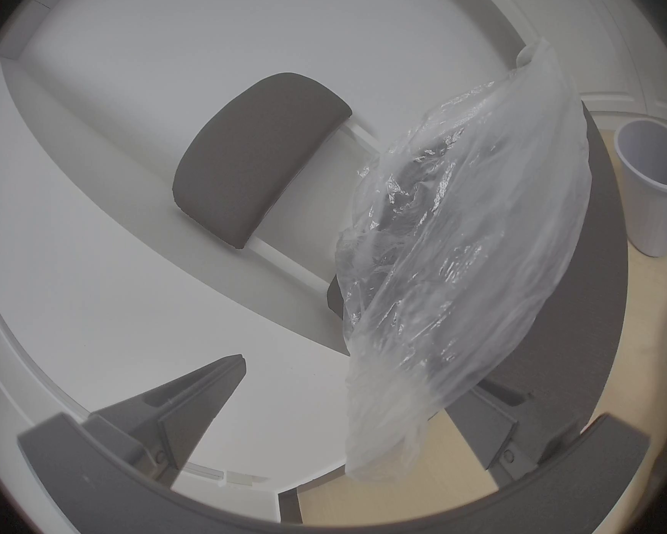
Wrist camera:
1. Which sits in front relative to the camera, the spot at (214,176) or the spot at (187,313)?
the spot at (187,313)
2. am i right that the spot at (289,134) is further from camera than the spot at (235,292)
yes
3. the depth at the spot at (344,201)? (in meters)
~0.484 m
